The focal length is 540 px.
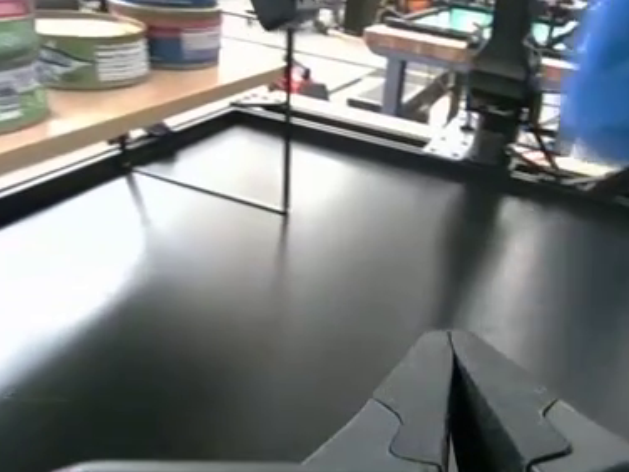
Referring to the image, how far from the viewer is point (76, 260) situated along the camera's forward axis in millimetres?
474

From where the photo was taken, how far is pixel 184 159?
2.209 ft

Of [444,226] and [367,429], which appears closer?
[367,429]

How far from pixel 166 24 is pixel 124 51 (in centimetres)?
5.6

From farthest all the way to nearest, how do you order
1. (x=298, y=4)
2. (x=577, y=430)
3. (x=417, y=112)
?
1. (x=417, y=112)
2. (x=298, y=4)
3. (x=577, y=430)

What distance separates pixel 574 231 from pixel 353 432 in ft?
1.851

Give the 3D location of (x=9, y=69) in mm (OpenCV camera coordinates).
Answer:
(-147, -81, 295)

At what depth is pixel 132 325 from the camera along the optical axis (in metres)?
0.401

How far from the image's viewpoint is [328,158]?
701mm

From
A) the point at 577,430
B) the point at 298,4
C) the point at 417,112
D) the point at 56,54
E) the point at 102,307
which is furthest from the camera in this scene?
the point at 417,112

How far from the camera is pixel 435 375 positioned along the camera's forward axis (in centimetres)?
7.9

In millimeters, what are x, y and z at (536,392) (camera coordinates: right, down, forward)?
(31, 22, 72)

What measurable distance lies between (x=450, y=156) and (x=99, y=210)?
0.404m

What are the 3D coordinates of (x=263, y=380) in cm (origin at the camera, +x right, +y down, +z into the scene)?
(-3.2, 9.3, 35.3)

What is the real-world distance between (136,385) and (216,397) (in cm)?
5.0

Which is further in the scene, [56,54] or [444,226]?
[444,226]

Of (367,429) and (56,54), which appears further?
(56,54)

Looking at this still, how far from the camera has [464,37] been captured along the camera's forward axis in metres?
1.804

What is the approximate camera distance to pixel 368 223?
1.811ft

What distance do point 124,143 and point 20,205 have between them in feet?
0.466

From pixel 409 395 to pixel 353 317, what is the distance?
13.57 inches

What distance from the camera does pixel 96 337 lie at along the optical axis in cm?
39.0

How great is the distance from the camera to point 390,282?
45.8 cm
